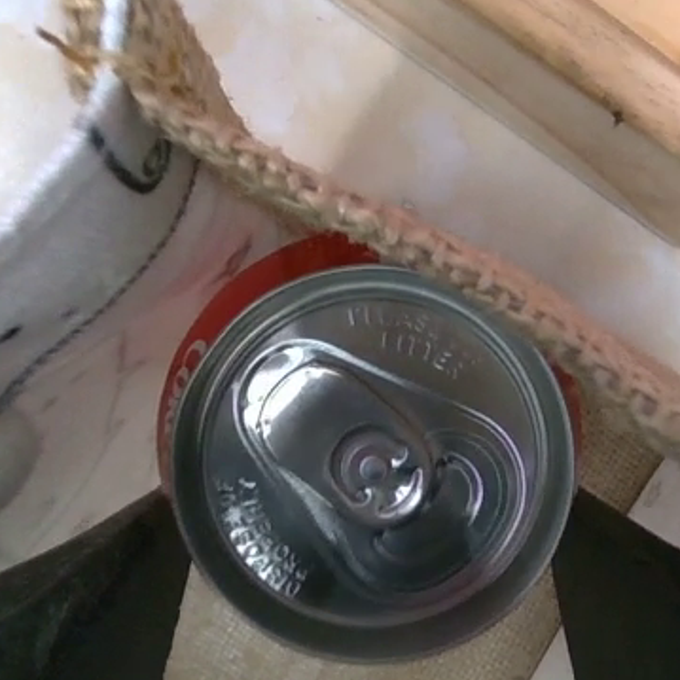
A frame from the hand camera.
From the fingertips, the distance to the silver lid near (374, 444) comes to 2in.
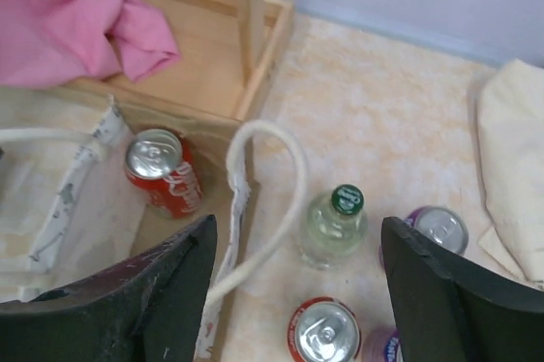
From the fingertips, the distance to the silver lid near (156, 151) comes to 10in.
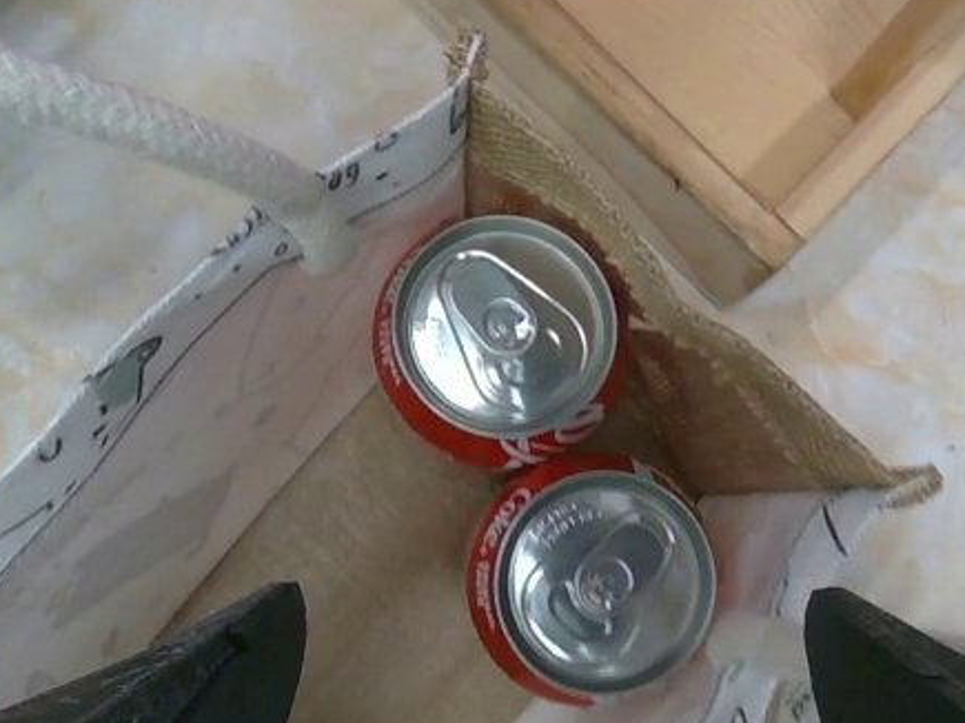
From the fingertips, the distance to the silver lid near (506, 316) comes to 3in.
